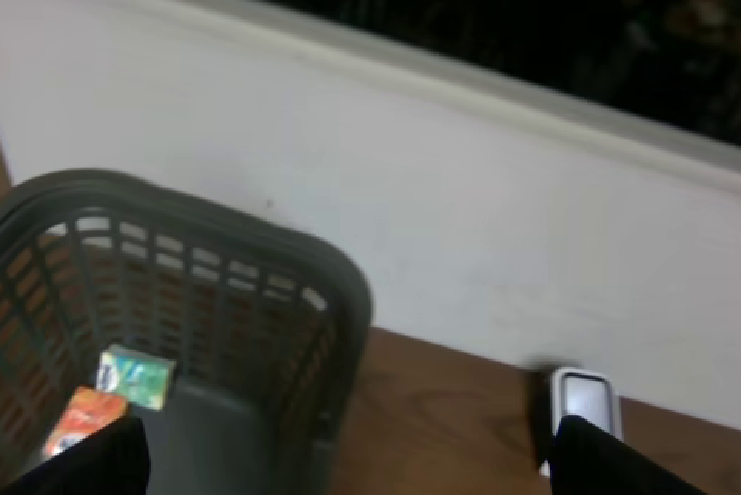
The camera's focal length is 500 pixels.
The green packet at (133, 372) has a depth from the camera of 528mm.
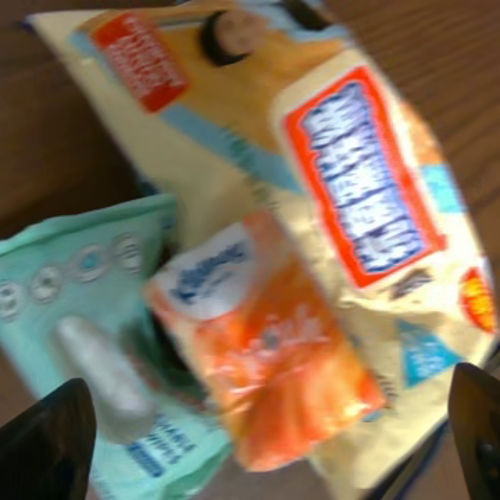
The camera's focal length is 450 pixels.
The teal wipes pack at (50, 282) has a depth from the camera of 146mm.
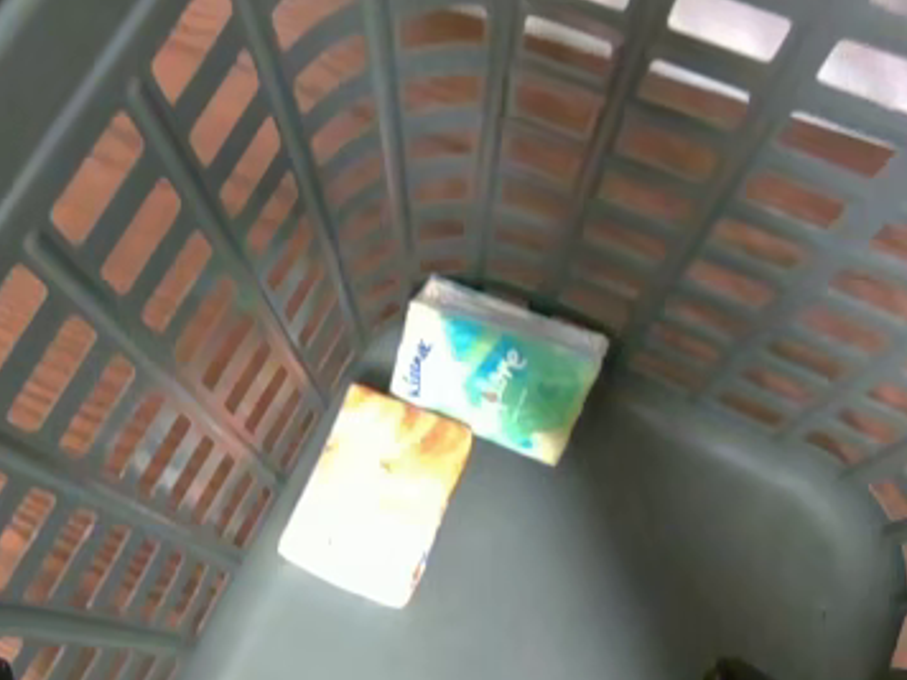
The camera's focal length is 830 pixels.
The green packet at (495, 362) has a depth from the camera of 308mm.
